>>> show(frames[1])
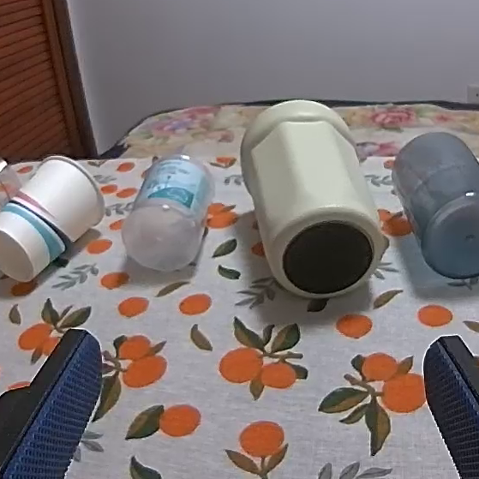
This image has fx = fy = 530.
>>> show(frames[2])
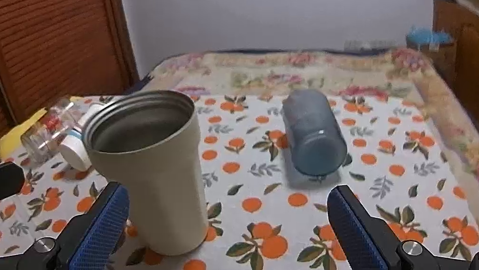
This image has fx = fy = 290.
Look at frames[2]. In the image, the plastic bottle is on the right.
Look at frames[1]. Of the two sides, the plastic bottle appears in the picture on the left.
